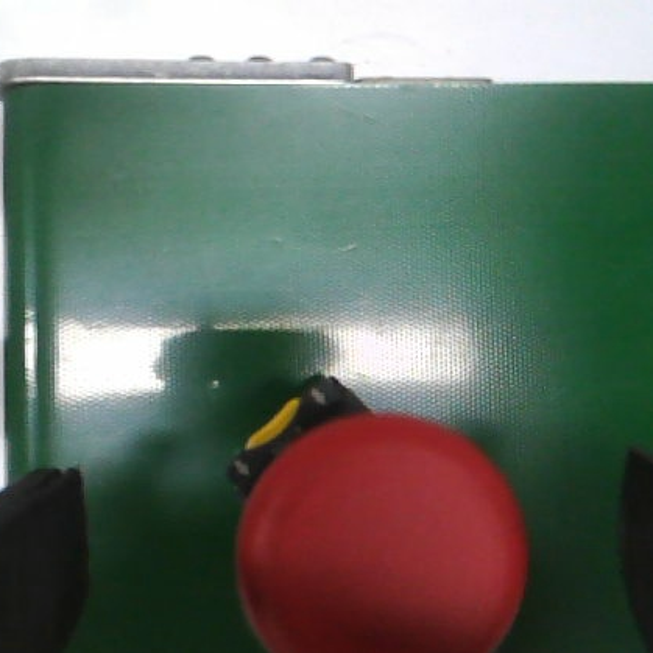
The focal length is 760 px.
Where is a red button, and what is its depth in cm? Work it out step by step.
Location: (384, 549)
Endpoints: (239, 560), (527, 560)
Size in pixels = 527 - 239 = 288 px
True size ≈ 4.4 cm
Distance from the camera = focal length × true size / size in pixels = 760 × 4.4 / 288 = 11.6 cm
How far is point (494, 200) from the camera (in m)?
0.177
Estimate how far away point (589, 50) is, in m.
0.254
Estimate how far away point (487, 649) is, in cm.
11.3
